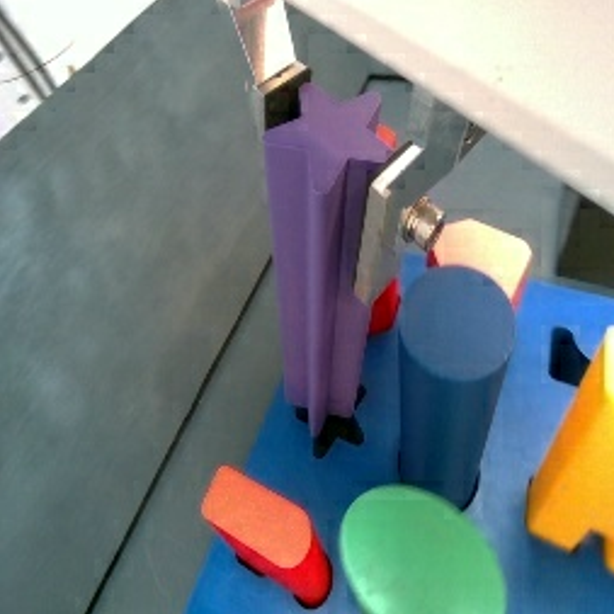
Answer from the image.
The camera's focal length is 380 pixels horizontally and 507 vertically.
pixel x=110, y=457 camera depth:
278 millimetres.
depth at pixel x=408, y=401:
155 millimetres.
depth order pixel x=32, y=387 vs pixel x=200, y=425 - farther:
Pixel x=200, y=425.
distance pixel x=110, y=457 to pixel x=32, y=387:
64 millimetres.
